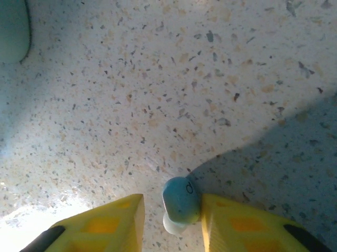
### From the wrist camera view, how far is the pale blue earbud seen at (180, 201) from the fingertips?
0.5cm.

